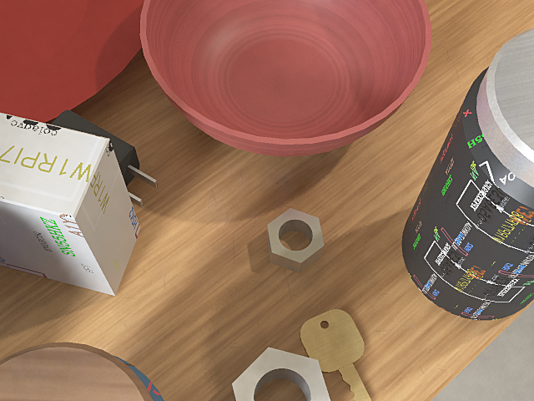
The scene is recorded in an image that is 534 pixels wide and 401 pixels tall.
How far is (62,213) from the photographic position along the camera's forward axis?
0.251 metres

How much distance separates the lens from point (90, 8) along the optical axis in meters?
0.402

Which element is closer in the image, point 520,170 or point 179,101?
point 520,170

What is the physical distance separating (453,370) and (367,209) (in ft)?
0.294

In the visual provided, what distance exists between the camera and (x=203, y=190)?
0.354m

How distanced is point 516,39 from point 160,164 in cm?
19.5

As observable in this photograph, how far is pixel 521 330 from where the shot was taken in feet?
4.035

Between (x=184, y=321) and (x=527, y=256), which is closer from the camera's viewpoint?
(x=527, y=256)

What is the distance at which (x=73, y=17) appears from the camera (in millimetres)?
400

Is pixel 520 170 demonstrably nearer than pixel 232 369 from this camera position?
Yes

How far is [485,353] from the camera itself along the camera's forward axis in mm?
1209

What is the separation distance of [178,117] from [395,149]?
0.395 ft

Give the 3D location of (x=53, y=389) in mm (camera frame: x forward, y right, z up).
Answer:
(195, -61, -54)

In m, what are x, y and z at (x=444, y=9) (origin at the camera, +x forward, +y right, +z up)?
(0.415, 0.109, 0.117)

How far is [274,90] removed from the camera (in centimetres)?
37.9

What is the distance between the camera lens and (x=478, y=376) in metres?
1.190

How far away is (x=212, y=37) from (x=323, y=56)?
6.5cm
